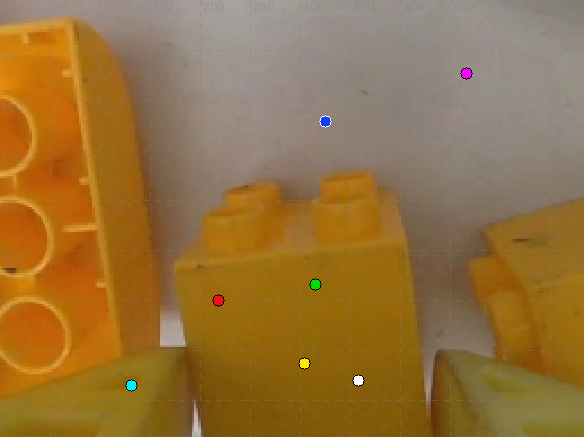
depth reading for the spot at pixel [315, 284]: 0.087 m
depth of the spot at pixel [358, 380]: 0.089 m
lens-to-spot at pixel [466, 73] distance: 0.108 m
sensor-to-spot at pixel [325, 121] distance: 0.112 m
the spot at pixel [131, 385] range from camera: 0.083 m
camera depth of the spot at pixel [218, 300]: 0.089 m
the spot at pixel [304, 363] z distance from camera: 0.090 m
